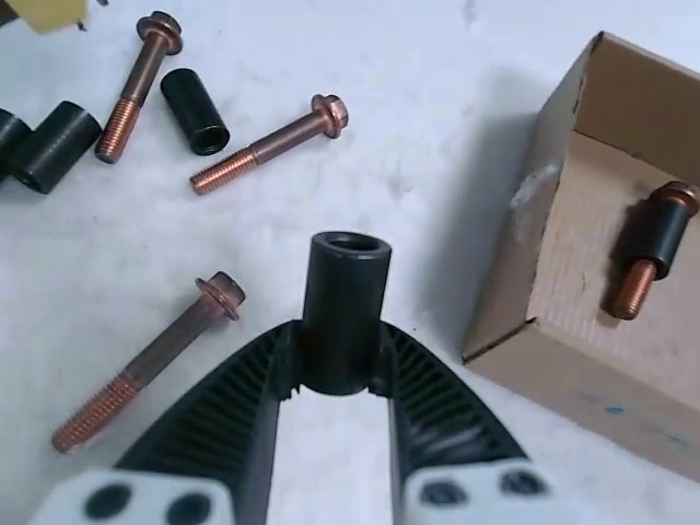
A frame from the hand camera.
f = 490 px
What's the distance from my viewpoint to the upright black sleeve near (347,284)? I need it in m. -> Depth: 0.105 meters.
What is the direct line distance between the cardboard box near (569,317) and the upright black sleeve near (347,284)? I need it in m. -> Approximately 0.135 meters.
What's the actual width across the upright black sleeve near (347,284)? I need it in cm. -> roughly 1.8 centimeters
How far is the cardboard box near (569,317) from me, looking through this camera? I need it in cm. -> Around 20.5 centimeters.
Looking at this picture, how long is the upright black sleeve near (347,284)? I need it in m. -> 0.039 meters end to end.
